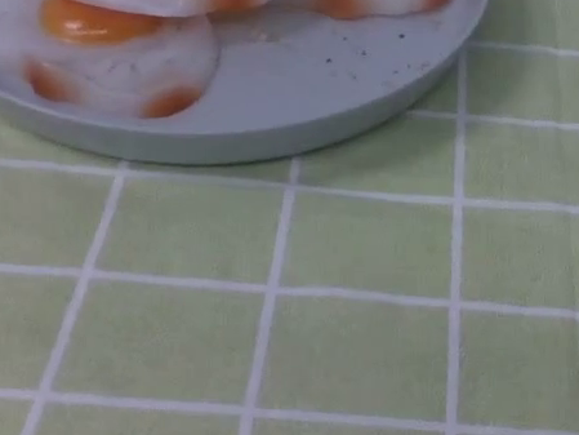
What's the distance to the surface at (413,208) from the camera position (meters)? I'd say 0.328 meters.
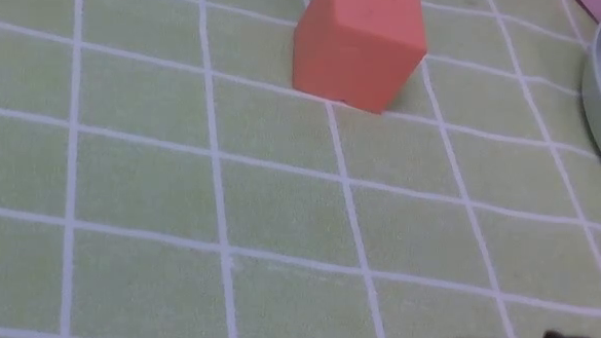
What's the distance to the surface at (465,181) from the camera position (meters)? I'd say 0.349 meters.
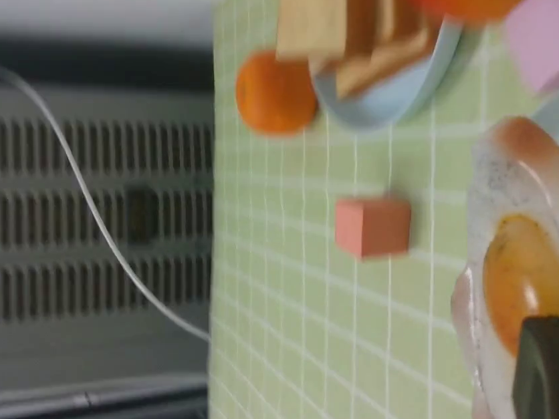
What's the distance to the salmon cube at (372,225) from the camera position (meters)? I'd say 0.366 meters.
